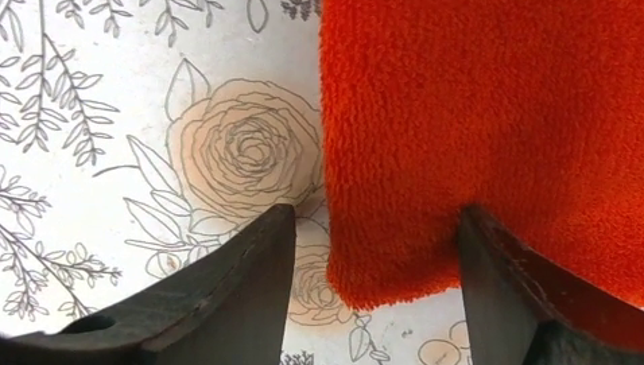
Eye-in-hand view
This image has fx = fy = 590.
Question: What's the z-distance of the surface at [121, 146] from the camera?
Answer: approx. 0.150 m

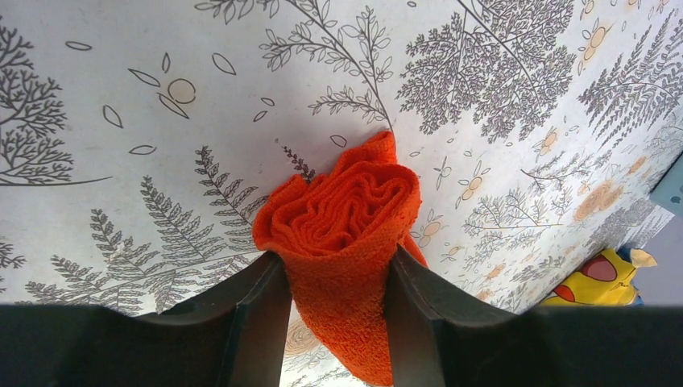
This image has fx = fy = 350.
Question: What's the z-distance of the surface at [78, 226] from the camera?
Answer: approx. 0.105 m

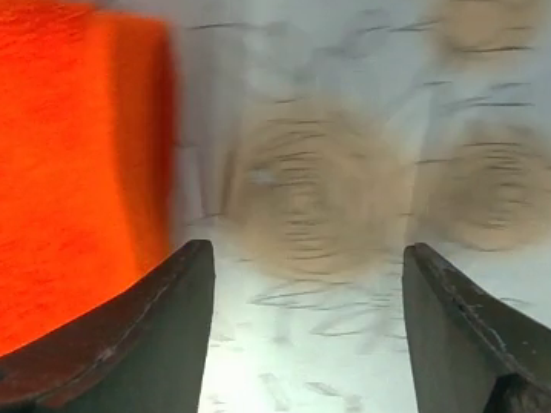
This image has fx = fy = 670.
Question: What's the z-distance of the surface at [432, 19] from the camera?
Answer: approx. 0.129 m

